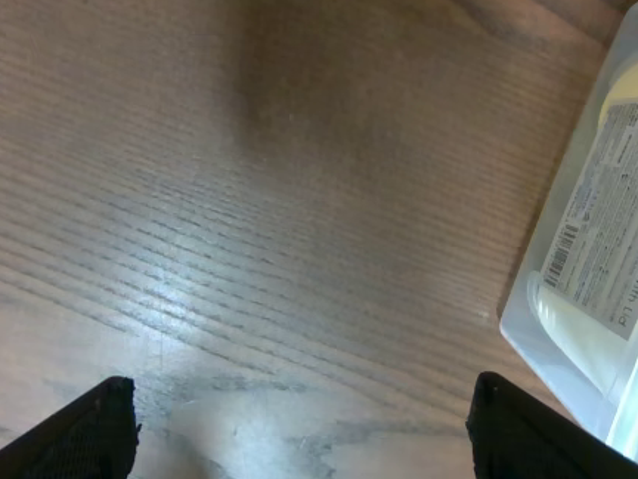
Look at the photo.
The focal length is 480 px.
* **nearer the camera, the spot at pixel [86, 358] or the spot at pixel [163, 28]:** The spot at pixel [163, 28].
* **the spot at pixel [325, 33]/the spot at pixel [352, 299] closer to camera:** The spot at pixel [325, 33].
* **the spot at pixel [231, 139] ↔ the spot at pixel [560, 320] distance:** 15.3 centimeters.
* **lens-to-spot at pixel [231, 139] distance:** 20.8 centimeters.
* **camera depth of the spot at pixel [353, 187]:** 22.0 centimeters.
